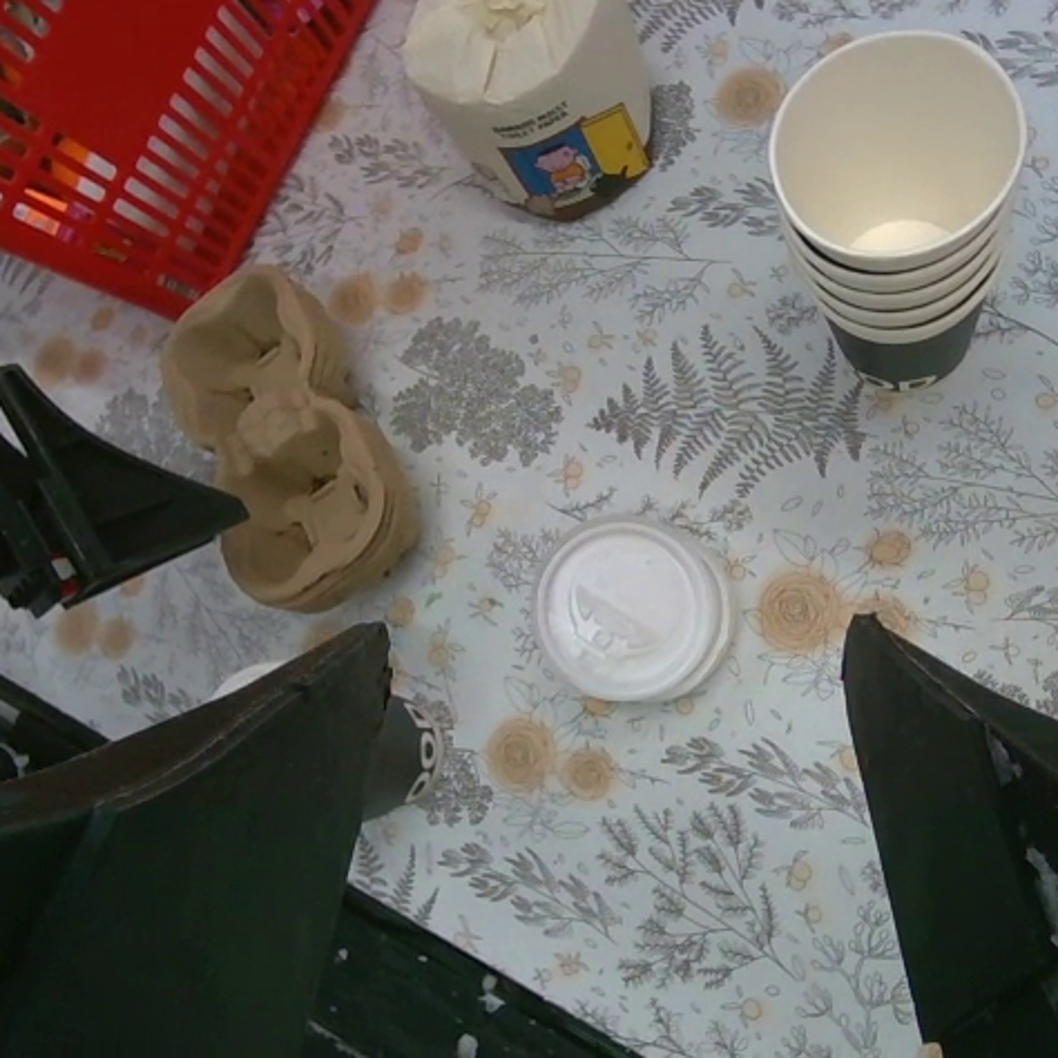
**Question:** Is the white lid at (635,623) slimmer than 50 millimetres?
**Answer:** No

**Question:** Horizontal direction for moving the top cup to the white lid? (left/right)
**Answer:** Left

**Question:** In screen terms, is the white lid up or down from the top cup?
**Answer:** Down

